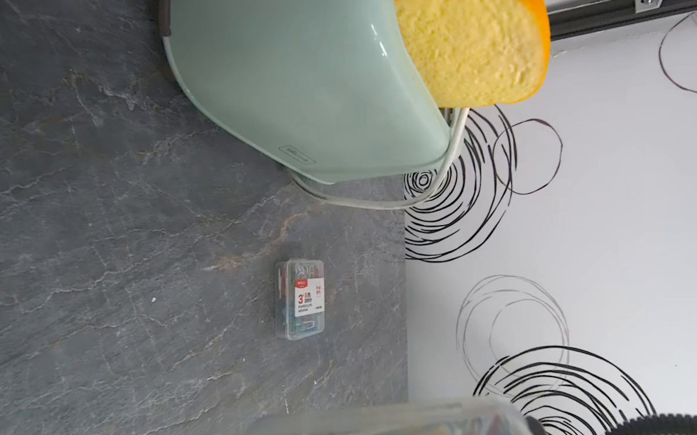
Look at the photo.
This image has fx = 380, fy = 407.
- the spot at column 314, row 11 observed depth: 22 cm.
- camera range to the spot at column 116, row 434: 24 cm.
- the spot at column 130, row 316 camera range: 25 cm.
- dist the spot at column 116, row 434 to the spot at column 314, row 11: 26 cm.
- the spot at column 370, row 250 farther than the spot at column 151, row 226 by: 29 cm.
- the spot at column 534, row 197 z distance from camera: 64 cm.
- the spot at column 143, row 363 depth from viewpoint: 25 cm.
- spatial distance the spot at column 534, row 197 to the spot at column 370, row 250: 31 cm.
